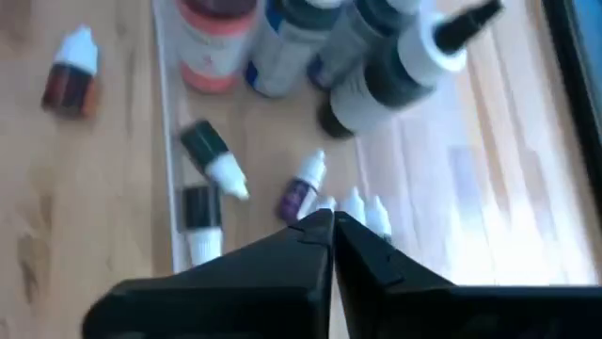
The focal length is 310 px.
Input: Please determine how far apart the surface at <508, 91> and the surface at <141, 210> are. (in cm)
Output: 33.0 centimetres
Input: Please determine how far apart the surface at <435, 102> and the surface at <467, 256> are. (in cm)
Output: 12.8 centimetres
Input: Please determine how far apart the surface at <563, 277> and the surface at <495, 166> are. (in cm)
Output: 12.0 centimetres
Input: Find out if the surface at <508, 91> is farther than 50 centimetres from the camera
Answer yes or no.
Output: no
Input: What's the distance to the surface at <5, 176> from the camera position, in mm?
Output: 145 millimetres
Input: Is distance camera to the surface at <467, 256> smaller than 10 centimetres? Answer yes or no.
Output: no
